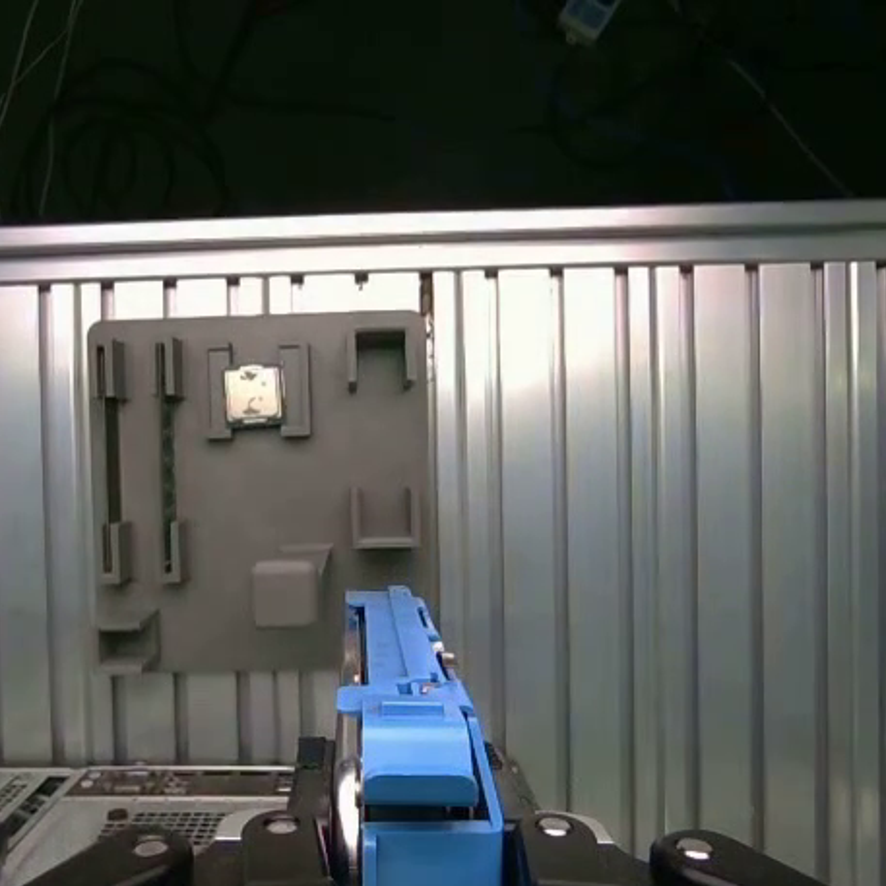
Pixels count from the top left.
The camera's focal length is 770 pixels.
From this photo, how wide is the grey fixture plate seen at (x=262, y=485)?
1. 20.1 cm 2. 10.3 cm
1.
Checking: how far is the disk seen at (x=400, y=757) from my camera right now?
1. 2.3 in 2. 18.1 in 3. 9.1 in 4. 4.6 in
4.
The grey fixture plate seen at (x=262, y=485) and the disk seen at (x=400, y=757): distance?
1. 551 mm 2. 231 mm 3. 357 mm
3.
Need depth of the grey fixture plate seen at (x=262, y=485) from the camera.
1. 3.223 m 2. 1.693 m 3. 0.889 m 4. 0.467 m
4.
